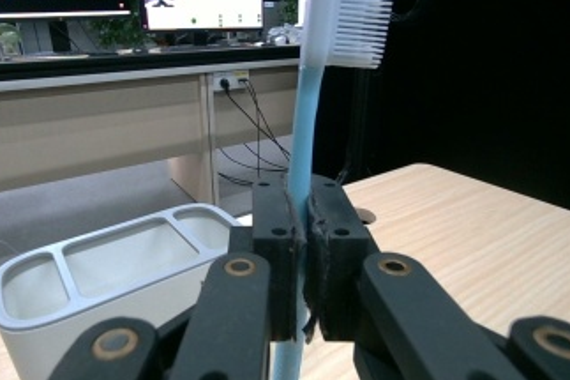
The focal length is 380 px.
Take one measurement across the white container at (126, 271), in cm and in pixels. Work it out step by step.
Real span ≈ 14.7 cm
Opposite edges: (1, 336), (233, 220)
Span in pixels = √((233 − 1)² + (336 − 220)²) = 259 px
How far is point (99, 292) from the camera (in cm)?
26.4
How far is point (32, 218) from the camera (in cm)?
186.7
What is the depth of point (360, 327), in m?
0.075
